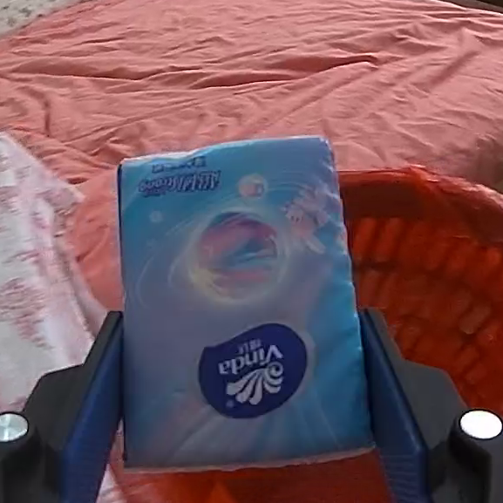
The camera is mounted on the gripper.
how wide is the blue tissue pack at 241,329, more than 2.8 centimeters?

yes

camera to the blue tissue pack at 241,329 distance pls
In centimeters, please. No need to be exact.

In camera coordinates, the blue tissue pack at 241,329 has a depth of 11 centimeters.

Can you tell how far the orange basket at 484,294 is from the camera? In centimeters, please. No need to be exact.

The orange basket at 484,294 sits 34 centimeters from the camera.

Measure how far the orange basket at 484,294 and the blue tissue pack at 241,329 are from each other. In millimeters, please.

The 3D distance between the orange basket at 484,294 and the blue tissue pack at 241,329 comes to 288 millimeters.

